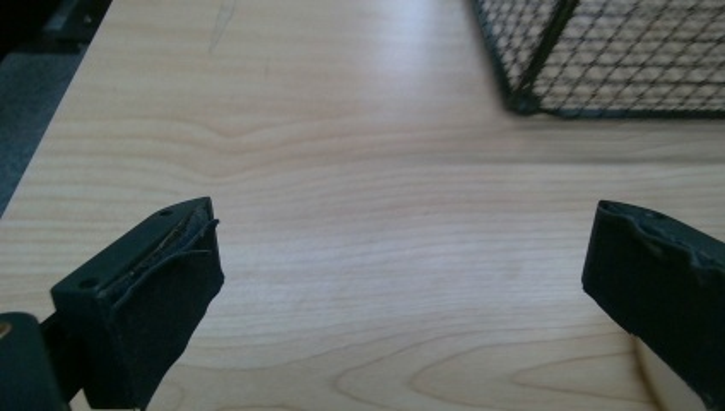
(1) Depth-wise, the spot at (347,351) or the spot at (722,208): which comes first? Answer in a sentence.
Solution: Looking at the spot at (347,351) and the spot at (722,208), the camera sits closer to the spot at (347,351).
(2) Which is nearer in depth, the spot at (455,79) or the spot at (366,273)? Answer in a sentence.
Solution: Looking at the spot at (455,79) and the spot at (366,273), what sits nearer the lens is the spot at (366,273).
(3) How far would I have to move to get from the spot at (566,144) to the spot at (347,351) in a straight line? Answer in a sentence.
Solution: The actual distance between the spot at (566,144) and the spot at (347,351) is close to 16.0 centimetres.
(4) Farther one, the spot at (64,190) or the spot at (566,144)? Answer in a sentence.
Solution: Between the spot at (64,190) and the spot at (566,144), the more distant from the lens is the spot at (566,144).
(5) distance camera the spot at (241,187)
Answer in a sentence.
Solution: The camera's distance to the spot at (241,187) comes out to 18.0 centimetres.
